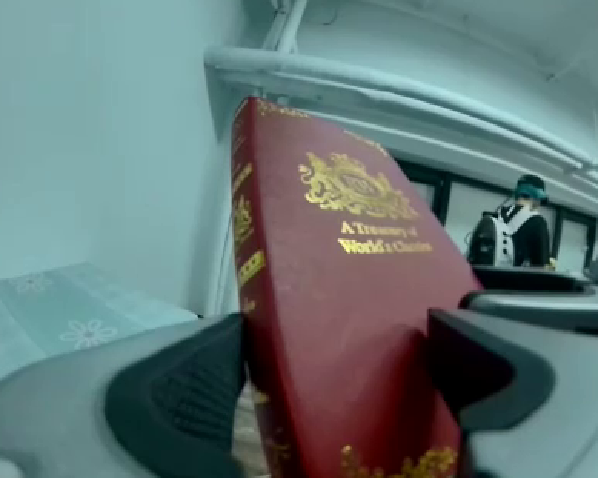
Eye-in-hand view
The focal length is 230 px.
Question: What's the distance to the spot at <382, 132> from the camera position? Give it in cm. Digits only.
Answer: 180.0

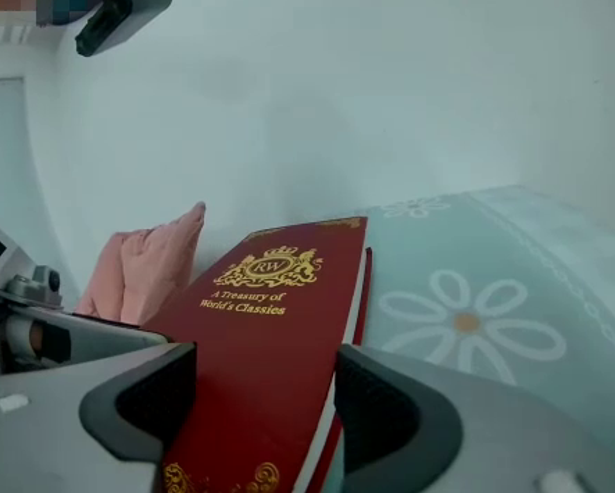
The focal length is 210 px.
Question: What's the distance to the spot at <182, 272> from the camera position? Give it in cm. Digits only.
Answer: 36.8

